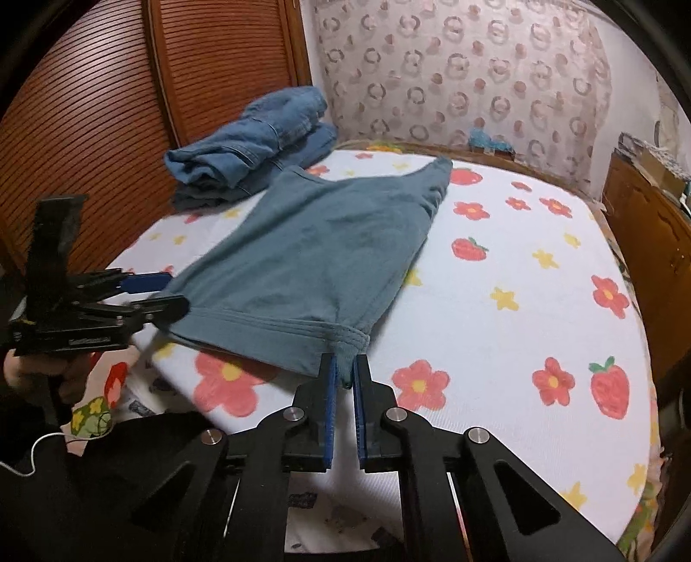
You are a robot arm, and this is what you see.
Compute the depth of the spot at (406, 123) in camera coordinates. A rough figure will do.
Around 1.69 meters.
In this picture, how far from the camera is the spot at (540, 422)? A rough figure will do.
Around 0.11 meters.
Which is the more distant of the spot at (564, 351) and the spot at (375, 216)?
The spot at (375, 216).
